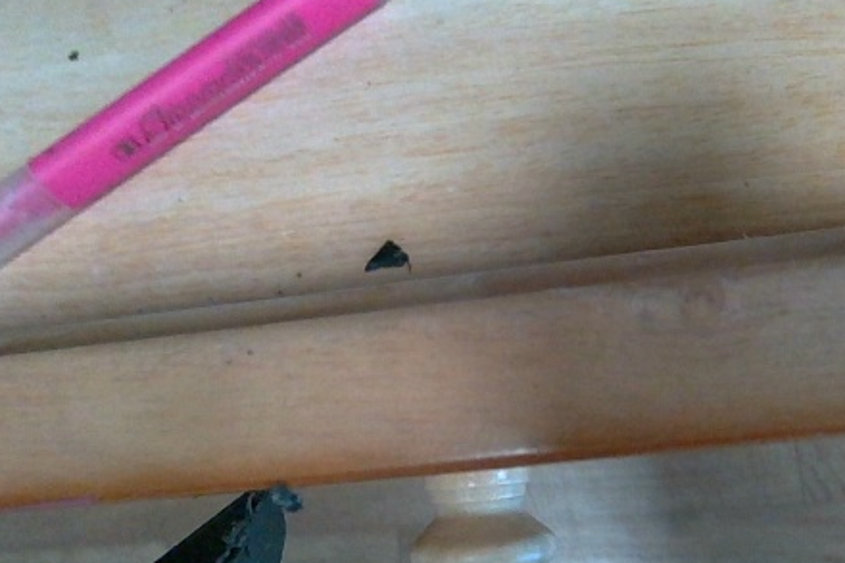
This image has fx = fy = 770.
Is the pink marker at (x=162, y=104) rightward of where the gripper currently is? (Y/N) -> N
In the wrist camera, up or down from the end effector centerline, how far is the pink marker at (x=162, y=104)? Answer in a sentence. -> To line the gripper up with the pink marker at (x=162, y=104) in its own frame, it must move 0.9 in up.
From the fingertips, how far forward (along the gripper axis) is the pink marker at (x=162, y=104)? Answer in a sentence. -> For the fingertips to be even with the pink marker at (x=162, y=104), the arm must advance 4.4 in.
